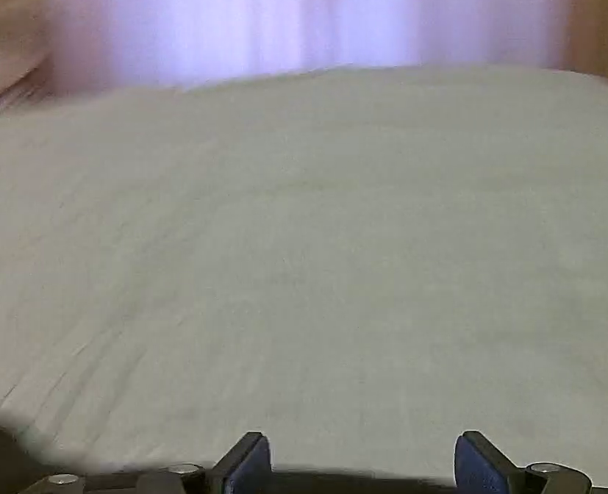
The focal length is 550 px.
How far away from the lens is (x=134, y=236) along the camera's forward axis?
1.936 ft

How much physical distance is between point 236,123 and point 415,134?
331mm

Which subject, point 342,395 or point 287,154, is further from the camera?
point 287,154

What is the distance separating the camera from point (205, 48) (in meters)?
1.842

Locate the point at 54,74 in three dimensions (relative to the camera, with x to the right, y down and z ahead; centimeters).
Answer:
(-95.5, -67.2, 186.9)

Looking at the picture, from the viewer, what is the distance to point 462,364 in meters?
0.358

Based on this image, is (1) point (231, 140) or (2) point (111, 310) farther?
(1) point (231, 140)

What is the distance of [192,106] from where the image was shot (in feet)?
3.700

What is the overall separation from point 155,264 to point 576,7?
183.1 centimetres

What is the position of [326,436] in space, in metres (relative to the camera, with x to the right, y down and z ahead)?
(0.012, 0.110, 0.307)

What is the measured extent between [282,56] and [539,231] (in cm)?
151.1

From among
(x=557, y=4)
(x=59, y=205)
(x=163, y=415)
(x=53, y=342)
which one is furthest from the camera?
(x=557, y=4)

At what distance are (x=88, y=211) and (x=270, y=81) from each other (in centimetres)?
75.5

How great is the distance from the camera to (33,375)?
38.4cm

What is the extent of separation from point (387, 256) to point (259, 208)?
0.593ft

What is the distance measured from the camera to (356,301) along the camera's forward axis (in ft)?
1.467

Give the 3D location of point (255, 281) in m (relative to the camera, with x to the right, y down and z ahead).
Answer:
(-0.043, 0.030, 0.485)

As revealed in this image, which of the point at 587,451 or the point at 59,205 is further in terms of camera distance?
the point at 59,205

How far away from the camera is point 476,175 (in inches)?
26.89

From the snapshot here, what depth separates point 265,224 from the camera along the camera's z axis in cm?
58.6

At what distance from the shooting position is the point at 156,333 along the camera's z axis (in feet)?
1.395

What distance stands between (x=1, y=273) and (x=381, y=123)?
63.7cm

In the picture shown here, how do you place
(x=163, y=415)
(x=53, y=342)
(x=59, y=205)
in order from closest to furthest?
1. (x=163, y=415)
2. (x=53, y=342)
3. (x=59, y=205)
